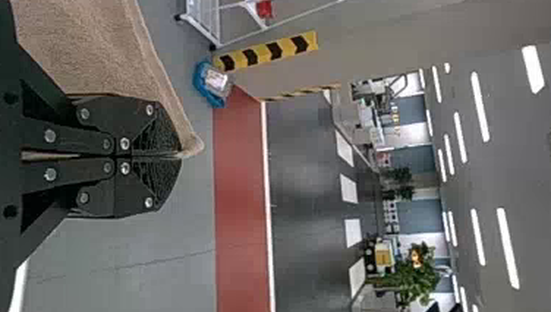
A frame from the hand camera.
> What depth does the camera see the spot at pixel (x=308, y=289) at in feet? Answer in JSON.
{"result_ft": 12.4}
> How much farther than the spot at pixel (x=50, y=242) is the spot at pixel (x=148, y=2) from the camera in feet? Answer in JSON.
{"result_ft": 2.2}
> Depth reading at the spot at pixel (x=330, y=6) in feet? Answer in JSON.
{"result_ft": 6.8}
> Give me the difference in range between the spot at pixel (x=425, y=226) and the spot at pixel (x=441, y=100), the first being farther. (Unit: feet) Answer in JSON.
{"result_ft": 11.9}
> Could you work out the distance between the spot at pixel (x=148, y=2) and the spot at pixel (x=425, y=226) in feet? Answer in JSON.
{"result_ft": 45.9}
